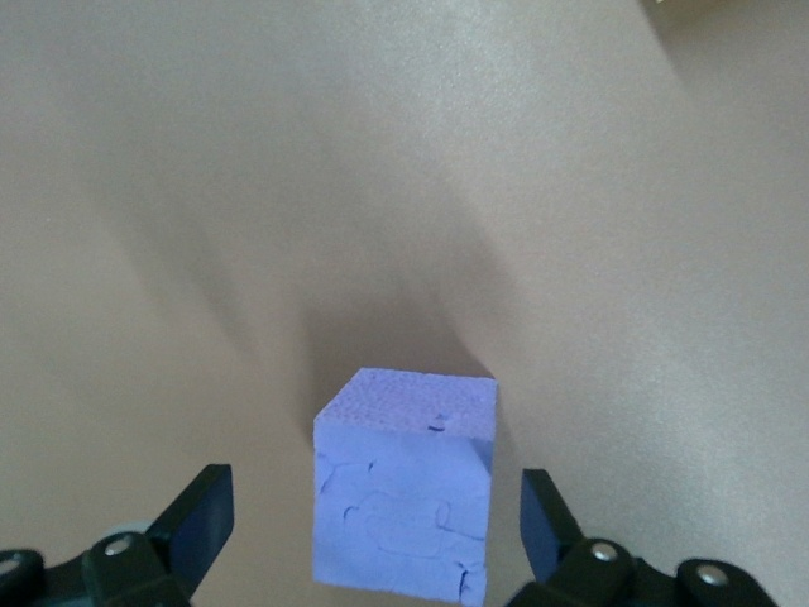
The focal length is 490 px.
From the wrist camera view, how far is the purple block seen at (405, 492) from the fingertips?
Around 0.4 in

